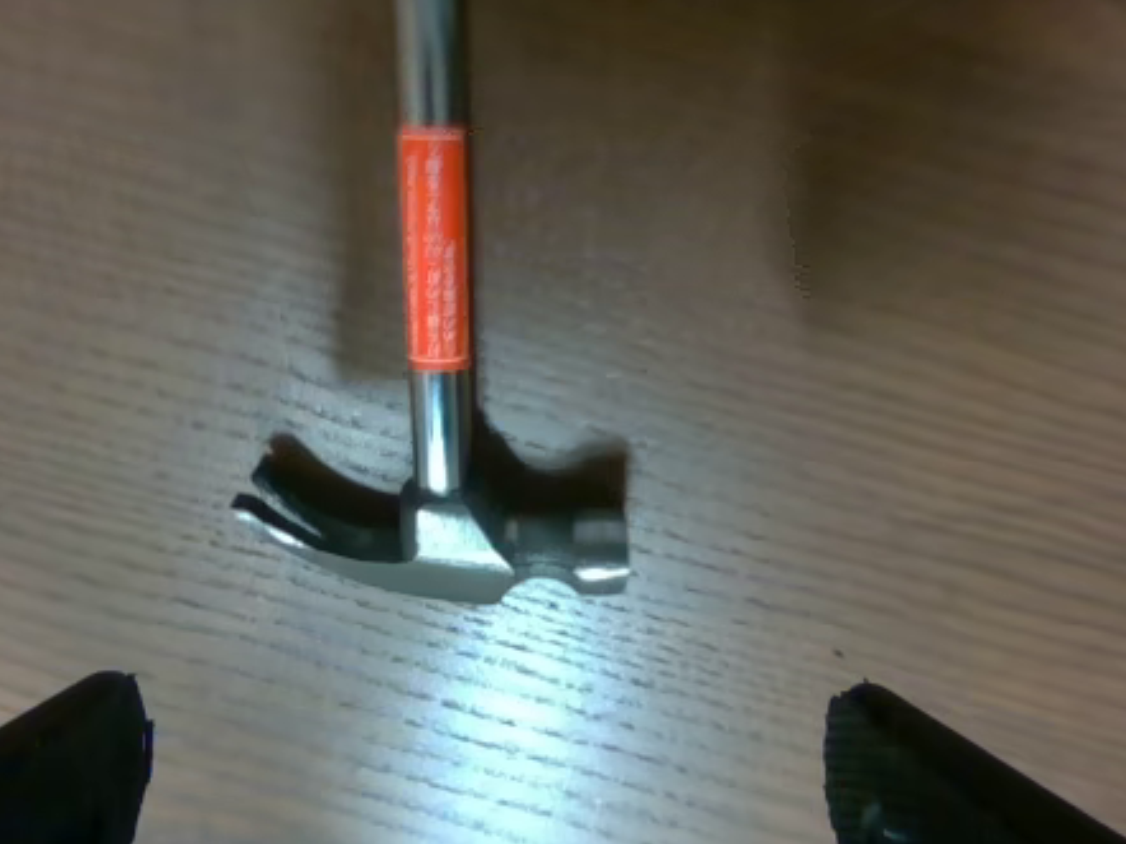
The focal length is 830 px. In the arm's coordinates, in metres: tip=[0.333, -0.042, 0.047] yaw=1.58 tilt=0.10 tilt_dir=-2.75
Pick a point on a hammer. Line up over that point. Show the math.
Hammer: pixel (487, 523)
Going straight down, the gripper lands at: (495, 545)
Error right in the image ≈ -0.001 m
Error up in the image ≈ 0.003 m
Image right, in the arm's axes = (cos(yaw), sin(yaw)) = (cos(1.58), sin(1.58)) = (-0.009, 1.000)
Image up, in the arm's axes = (-sin(yaw), cos(yaw)) = (-1.000, -0.009)
Move = error right × image right + error up × image up = -0.001 × (-0.009, 1.000) + 0.003 × (-1.000, -0.009) = (-0.003, -0.001) m
New position = tip + move = (0.333, -0.042) + (-0.003, -0.001) = (0.330, -0.043) m
Distance to move = √((-0.003)² + (-0.001)²) = 0.003 m
Lined up before the move (within 0.02 m)? 0.003 < 0.02, so yes
